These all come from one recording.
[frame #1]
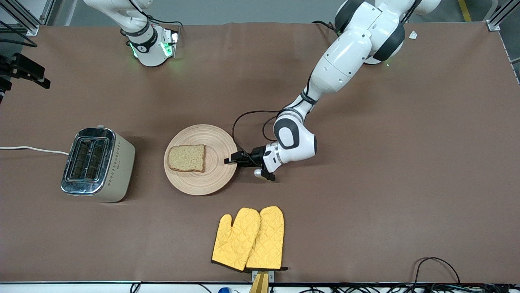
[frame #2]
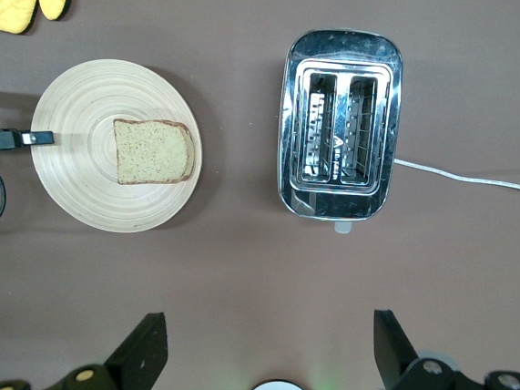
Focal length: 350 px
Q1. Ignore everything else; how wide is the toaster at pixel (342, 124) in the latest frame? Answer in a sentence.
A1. The estimated width of the toaster at pixel (342, 124) in the latest frame is 15.5 centimetres.

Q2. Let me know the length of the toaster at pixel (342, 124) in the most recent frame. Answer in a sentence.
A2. Taking its longest dimension, the toaster at pixel (342, 124) in the most recent frame measures about 24.5 centimetres.

